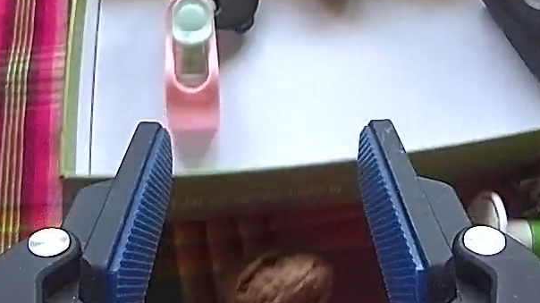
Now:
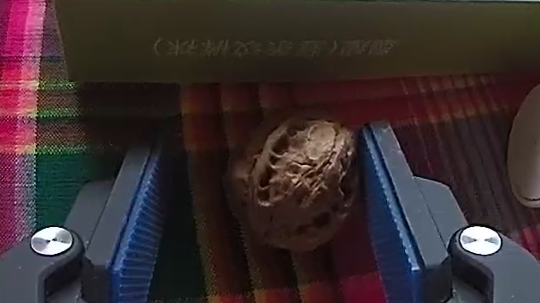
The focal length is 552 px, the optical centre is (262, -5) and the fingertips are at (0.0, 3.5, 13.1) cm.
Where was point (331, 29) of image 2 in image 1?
[292, 181]
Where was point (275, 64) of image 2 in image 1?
[249, 206]
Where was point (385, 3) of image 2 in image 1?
[336, 162]
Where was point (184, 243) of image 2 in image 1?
out of view
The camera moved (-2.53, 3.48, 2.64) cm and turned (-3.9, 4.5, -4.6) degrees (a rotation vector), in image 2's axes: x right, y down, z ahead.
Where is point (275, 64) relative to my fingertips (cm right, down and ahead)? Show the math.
Same point in image 1: (249, 206)
Lens distortion: too large to triangulate
Depth ≈ 13.4 cm
Right of the camera = (x - centre x) * depth / focal length = (275 - 262) * 13.4 / 552 = 0.3 cm
Down from the camera = (y - centre y) * depth / focal length = (64 - (-5)) * 13.4 / 552 = 1.7 cm
Offset = (right, down, depth) - fingertips = (0.3, 1.7, 13.4) - (0.0, 3.5, 13.1) = (0.3, -1.8, 0.3) cm
Between the fingers? maybe
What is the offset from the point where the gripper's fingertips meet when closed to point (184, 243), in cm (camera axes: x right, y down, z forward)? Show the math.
Same point in image 1: out of view, so can't triangulate
Depth ≈ 11.4 cm
Right of the camera ≈ -1.8 cm
Down from the camera ≈ 5.6 cm
Offset = (right, down, depth) - fingertips = (-1.8, 5.6, 11.4) - (0.0, 3.5, 13.1) = (-1.8, 2.1, -1.7) cm
Between the fingers? maybe
